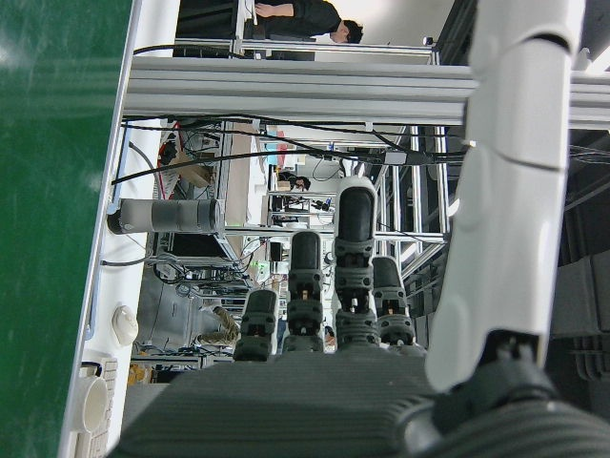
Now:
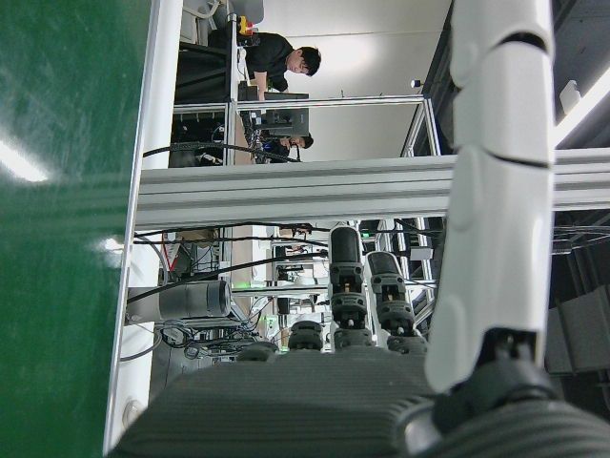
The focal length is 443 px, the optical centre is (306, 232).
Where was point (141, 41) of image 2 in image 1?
out of view
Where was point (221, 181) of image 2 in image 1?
[218, 73]
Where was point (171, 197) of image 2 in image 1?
[166, 83]
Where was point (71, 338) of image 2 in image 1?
[70, 143]
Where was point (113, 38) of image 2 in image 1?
out of view
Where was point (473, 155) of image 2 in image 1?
on the gripper
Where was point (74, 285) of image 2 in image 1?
[74, 99]
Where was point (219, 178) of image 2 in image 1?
[216, 70]
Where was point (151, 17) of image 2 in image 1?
out of view
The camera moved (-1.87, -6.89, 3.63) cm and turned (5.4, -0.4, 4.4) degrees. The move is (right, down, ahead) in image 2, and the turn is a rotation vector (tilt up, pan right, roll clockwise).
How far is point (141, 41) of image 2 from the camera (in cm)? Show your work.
Match in image 1: out of view, so can't triangulate
Depth ≈ 34.6 cm
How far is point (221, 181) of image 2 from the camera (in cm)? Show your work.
Match in image 1: (218, 73)
Lens distortion: small
Without the rotation = (218, 73) rotated by (-5.4, 0.4, -4.4) degrees = (214, 126)
Shift in y = 126 - 181 = -55 px
Pixels from centre = 126 - 232 = -106 px
Depth = (focal length × move down - pixels from centre × move ahead) / shift = (443 × (-6.89) - (-106) × 3.63) / (-55) = (-3052.27 - (-384.78)) / (-55) = -2667.49 / (-55) = 48.5 cm
